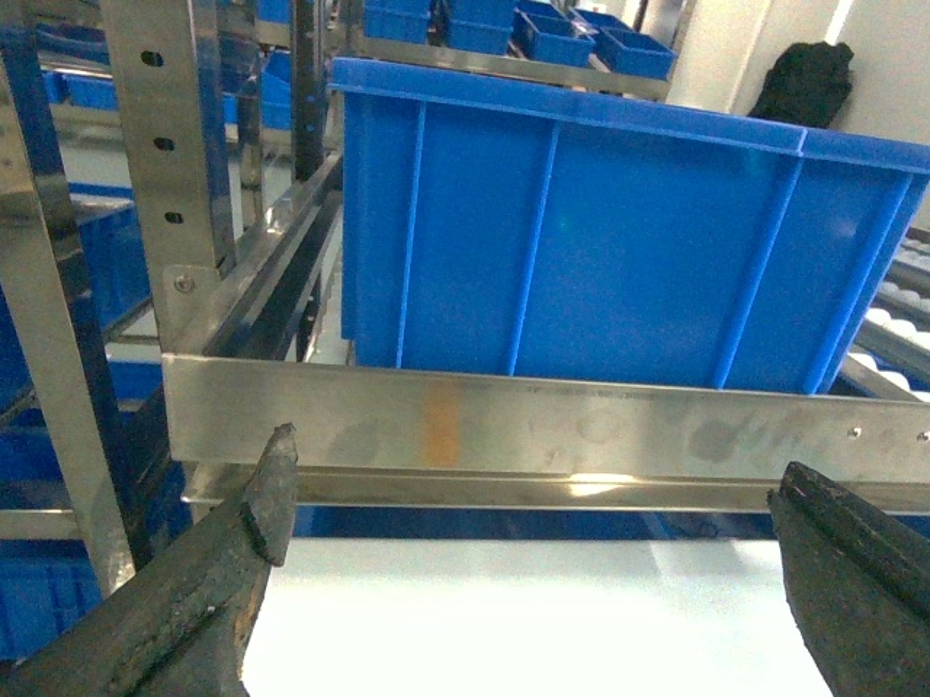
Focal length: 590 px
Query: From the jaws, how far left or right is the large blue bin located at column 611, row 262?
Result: 2.6 in right, approximately.
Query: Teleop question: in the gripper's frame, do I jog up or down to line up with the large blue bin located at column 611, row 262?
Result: Shift down.
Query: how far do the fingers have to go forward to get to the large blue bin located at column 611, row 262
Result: Around 9.2 in forward.
